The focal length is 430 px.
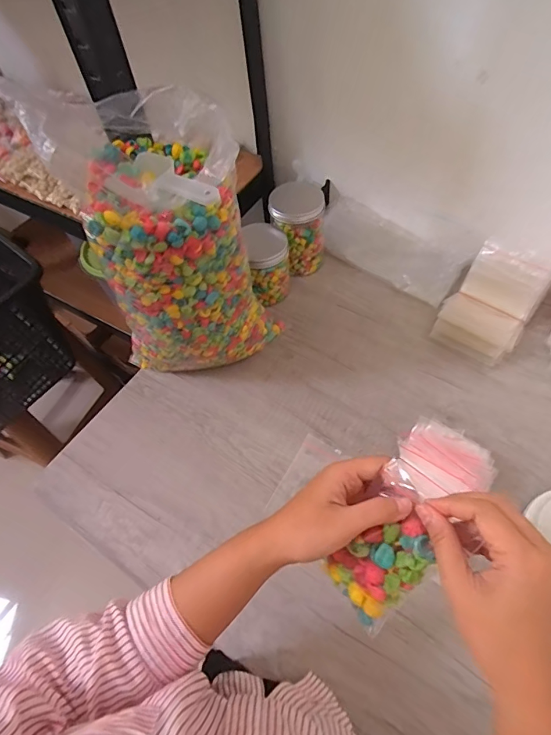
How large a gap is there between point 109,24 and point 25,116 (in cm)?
16.9

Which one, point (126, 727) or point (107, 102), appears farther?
point (107, 102)

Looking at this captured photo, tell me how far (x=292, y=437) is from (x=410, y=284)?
0.342 metres

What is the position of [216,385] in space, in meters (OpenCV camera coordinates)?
(-0.090, 0.027, 0.649)

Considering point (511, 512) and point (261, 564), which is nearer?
point (511, 512)

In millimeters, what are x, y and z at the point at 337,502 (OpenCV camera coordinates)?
(45, 96, 304)

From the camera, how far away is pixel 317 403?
2.034 feet

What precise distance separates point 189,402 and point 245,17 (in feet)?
1.939

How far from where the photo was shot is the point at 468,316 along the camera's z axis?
0.642 metres

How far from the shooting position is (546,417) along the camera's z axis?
0.589 metres

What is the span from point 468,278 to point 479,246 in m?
0.055

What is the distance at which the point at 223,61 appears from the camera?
26.00 inches

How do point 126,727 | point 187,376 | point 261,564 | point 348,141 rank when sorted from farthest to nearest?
point 348,141, point 187,376, point 261,564, point 126,727

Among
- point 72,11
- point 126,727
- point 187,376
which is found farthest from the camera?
point 187,376

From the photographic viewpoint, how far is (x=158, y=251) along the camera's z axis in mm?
418

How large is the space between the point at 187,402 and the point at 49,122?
1.256 feet

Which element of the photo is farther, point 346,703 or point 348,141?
point 348,141

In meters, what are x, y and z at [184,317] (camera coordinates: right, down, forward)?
(-0.109, -0.059, 0.509)

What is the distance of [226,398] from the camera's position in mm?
634

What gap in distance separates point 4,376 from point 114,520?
1.729 feet

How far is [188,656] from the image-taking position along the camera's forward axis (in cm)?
30.1

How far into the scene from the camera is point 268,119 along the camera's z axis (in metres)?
0.771

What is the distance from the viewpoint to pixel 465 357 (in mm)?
639
